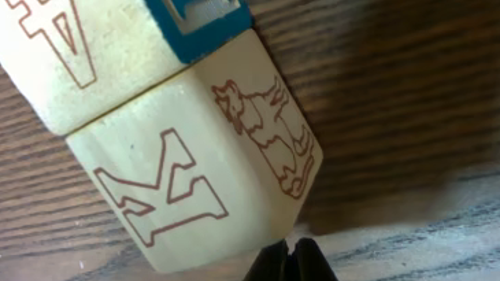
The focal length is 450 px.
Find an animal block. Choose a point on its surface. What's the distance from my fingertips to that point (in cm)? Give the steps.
Where the fingertips would meet: at (288, 262), depth ≈ 9.5 cm
Animal block: at (200, 158), depth ≈ 6.8 cm
Ahead = object depth - fingertip depth = 6.8 - 9.5 = -2.7 cm
Right of the fingertips ≈ -1.3 cm
Down from the fingertips ≈ -2.6 cm
Total distance = sqrt(ahead^2 + right^2 + down^2) = sqrt((-2.7)^2 + (-1.3)^2 + (-2.6)^2) = 4.0 cm
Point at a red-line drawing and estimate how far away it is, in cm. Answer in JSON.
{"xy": [158, 211], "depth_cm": 7.4}
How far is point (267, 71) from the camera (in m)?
0.086
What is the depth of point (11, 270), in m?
0.145
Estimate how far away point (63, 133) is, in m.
0.074
